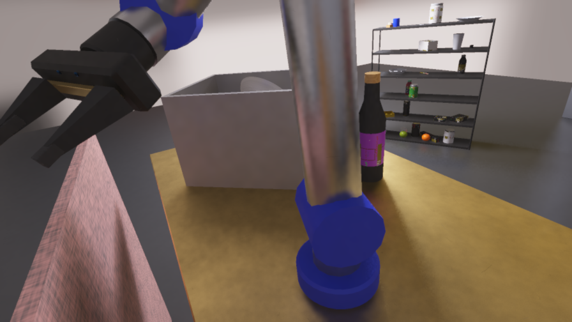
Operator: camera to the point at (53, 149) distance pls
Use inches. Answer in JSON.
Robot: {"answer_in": 10}
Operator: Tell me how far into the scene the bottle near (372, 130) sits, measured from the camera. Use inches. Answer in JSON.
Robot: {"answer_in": 23}
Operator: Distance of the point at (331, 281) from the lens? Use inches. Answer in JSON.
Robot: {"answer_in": 15}
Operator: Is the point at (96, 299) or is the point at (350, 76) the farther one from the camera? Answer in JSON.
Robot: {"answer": "point at (96, 299)"}
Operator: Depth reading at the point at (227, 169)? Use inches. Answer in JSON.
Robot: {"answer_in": 26}
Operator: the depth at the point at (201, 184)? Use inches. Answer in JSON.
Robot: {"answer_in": 27}
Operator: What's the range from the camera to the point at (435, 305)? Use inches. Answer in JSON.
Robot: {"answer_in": 14}
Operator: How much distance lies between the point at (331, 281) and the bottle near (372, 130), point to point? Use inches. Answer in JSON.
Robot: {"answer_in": 13}
